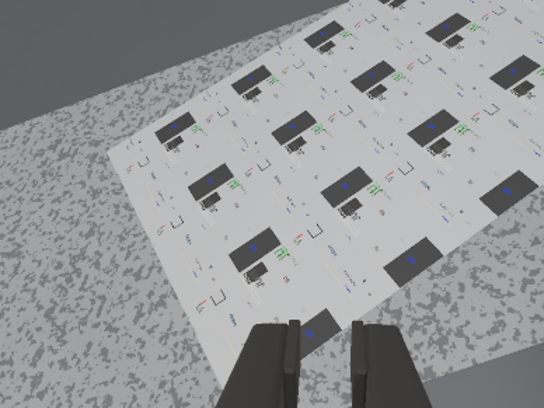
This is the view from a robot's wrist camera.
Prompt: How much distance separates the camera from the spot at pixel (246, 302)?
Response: 278mm.

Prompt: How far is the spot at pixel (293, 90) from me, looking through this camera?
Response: That's 356mm.

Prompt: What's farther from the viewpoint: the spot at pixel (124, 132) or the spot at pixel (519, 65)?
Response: The more distant is the spot at pixel (124, 132).

